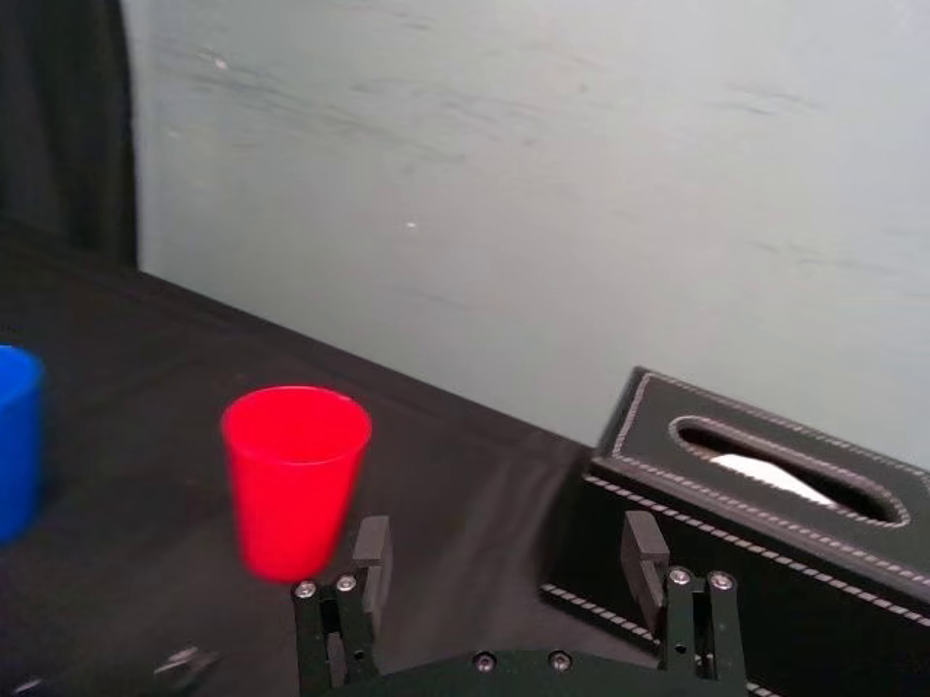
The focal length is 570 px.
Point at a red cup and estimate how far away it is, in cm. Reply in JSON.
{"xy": [295, 479], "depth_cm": 24.1}
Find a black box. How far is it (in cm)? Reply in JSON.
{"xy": [756, 537], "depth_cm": 24.2}
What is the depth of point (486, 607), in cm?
29.4
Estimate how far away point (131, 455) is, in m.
0.337
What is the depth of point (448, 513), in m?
0.351
